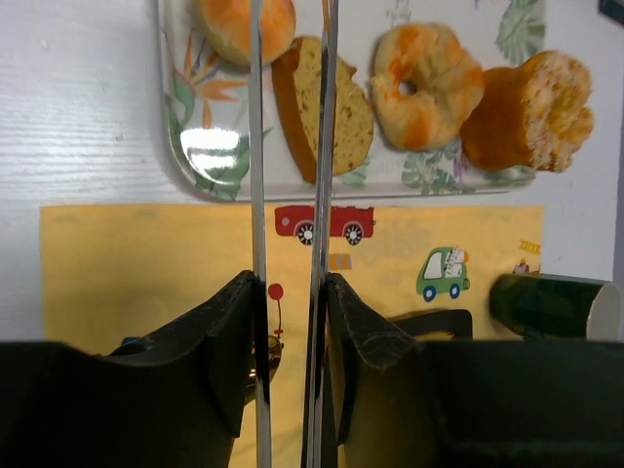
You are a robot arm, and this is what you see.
Q: Along the gripper's pointing direction, how far is the fingertip plane from the cup at pixel (538, 306) (cm)? Roughly is fine. Don't use digits.
A: Twelve centimetres.
Q: In this wrist-cam shot, is the cup at pixel (538, 306) right of the fingers? (Y/N)
A: Y.
Q: Tell me how much farther the gripper must advance to line up with the small round bun at pixel (224, 19). (in cm) Roughly is fine. Don't use digits.
A: Seventeen centimetres.
Q: Determine the left-right offset of the small round bun at pixel (224, 19) from the fingertips. (in cm) Roughly is fine. Don't use digits.
A: Left by four centimetres.
Q: aim check on the bread slice at pixel (295, 70), tolerance 1.9 centimetres
(Y/N)
A: Y.
